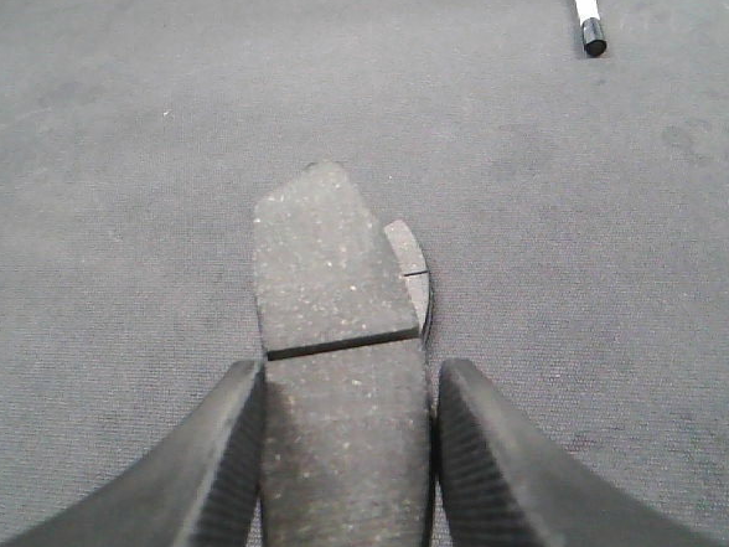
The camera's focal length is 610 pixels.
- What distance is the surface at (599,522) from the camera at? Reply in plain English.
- Roughly 7.2 cm.
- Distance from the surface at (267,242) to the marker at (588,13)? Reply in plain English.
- About 50.5 cm apart.
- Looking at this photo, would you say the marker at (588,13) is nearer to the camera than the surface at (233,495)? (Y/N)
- N
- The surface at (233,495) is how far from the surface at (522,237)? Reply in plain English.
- About 33.8 cm.
